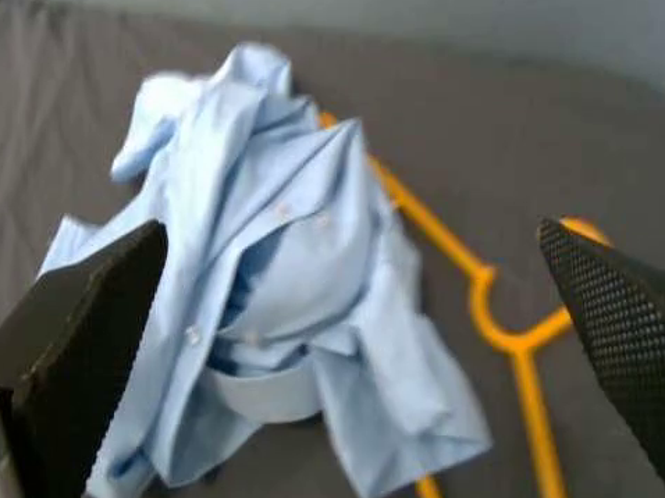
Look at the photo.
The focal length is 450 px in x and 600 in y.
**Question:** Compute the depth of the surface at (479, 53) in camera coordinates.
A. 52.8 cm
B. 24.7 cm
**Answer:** A

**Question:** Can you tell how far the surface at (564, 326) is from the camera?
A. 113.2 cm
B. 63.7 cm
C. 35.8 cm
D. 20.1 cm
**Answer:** C

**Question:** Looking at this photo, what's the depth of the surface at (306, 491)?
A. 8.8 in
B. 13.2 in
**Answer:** B

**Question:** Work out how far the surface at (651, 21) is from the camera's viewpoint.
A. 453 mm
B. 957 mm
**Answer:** A

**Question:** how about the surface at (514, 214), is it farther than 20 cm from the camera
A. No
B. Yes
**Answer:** B

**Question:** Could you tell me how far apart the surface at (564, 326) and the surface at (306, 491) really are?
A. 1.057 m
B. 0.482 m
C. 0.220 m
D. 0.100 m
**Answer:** C

